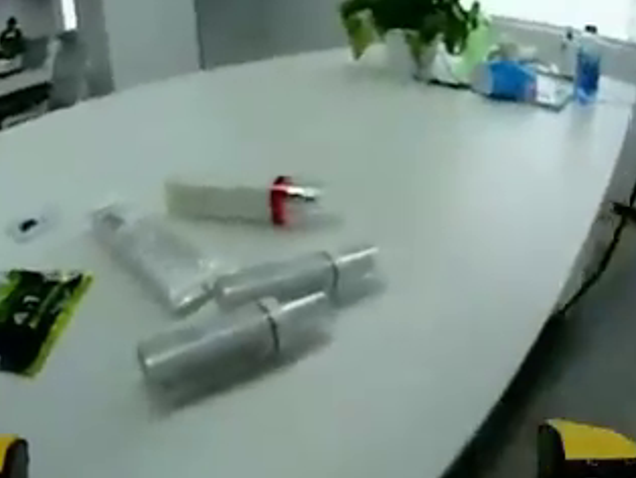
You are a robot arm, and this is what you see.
### Work out how far point (75, 284) is from the camera's viewpoint.
12.5 inches

### Please tell me the depth of point (365, 154) as seen from the camera.
21.9 inches

### In three-dimensional space, how far apart are point (75, 284) and point (365, 154)?
15.2 inches

### Which is nearest the camera out of point (458, 240) and point (624, 347)?
Point (458, 240)

### dist point (37, 90) to point (329, 361)?
106.1 inches

### Could you estimate how far point (329, 361) is from the camera?
10.2 inches

